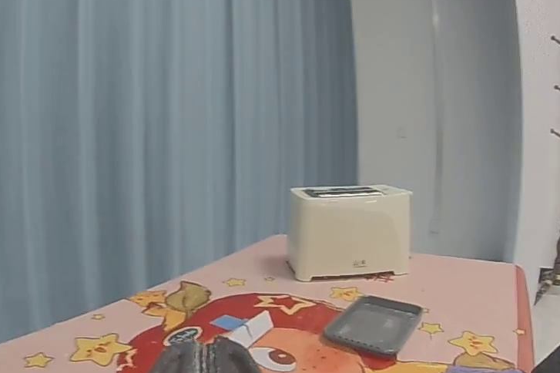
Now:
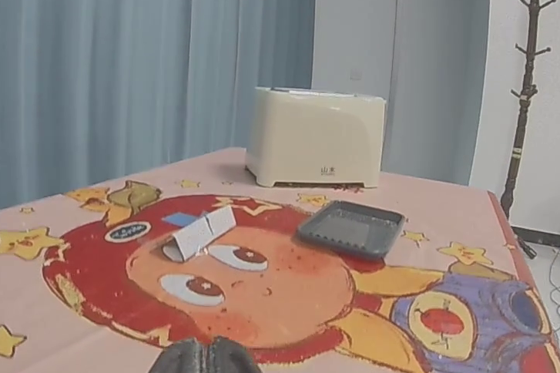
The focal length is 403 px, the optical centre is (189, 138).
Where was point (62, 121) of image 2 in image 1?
[120, 211]
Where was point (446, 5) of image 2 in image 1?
[483, 54]
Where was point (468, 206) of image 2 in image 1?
[491, 288]
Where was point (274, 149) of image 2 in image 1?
[310, 246]
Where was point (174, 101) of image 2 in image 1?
[223, 181]
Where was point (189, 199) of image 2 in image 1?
[235, 299]
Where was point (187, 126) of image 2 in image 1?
[237, 205]
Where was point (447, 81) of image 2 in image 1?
[492, 130]
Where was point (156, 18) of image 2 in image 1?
[201, 106]
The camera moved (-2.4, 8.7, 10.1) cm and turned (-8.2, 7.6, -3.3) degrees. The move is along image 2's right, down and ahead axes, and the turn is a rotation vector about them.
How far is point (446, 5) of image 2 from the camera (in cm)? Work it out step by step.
Same point in image 1: (483, 54)
Lens distortion: too large to triangulate
Depth by eye ≈ 227.7 cm
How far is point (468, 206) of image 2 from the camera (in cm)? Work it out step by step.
Same point in image 1: (491, 288)
Lens distortion: too large to triangulate
Depth by eye ≈ 57.6 cm
